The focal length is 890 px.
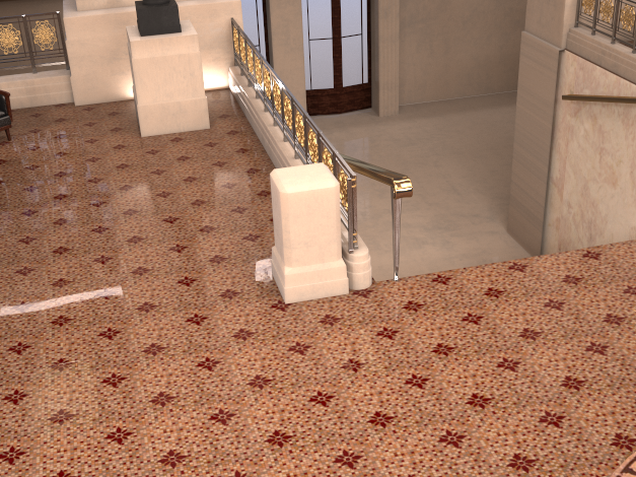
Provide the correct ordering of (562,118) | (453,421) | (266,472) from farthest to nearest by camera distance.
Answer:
1. (562,118)
2. (453,421)
3. (266,472)

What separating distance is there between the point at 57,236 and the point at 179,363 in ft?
7.26

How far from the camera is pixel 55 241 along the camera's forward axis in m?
6.98

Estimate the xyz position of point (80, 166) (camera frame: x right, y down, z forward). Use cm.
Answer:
(-223, -67, 839)

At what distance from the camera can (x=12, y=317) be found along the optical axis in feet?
19.5

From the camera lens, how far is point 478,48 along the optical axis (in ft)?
62.3

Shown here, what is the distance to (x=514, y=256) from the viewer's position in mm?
12797

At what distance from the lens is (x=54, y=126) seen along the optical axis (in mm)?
9480

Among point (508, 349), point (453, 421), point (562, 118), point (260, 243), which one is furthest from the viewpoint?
point (562, 118)

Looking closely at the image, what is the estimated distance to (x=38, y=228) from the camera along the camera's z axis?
720 cm

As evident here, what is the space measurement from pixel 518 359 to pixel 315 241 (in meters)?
1.50

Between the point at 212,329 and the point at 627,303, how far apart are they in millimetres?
2681

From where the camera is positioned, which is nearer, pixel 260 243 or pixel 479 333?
pixel 479 333

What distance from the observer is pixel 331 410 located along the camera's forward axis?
4.90m

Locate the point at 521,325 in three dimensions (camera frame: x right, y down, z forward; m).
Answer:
(1.28, 0.55, 5.62)

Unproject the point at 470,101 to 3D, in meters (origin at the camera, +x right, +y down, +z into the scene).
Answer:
(3.20, -2.86, 19.07)

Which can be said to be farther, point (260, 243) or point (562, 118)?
point (562, 118)

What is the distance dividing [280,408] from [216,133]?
466 cm

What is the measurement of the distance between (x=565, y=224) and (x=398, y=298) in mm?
6480

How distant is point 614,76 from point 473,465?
6992 mm

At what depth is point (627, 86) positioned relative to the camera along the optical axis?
1003cm

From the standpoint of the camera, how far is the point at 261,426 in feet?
15.7
